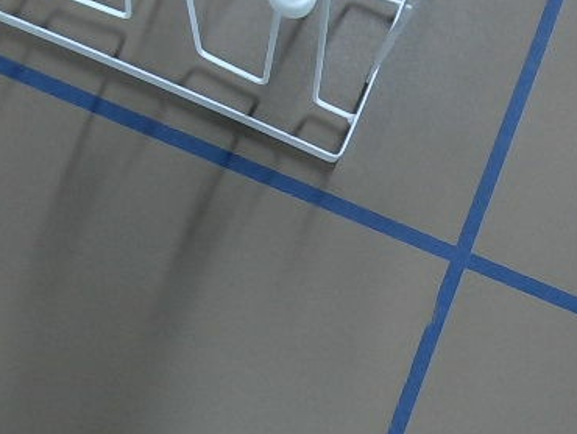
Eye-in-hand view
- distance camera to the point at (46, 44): 16.8 inches
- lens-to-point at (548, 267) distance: 17.2 inches
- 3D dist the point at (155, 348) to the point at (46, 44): 7.3 inches
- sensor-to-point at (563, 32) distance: 18.0 inches
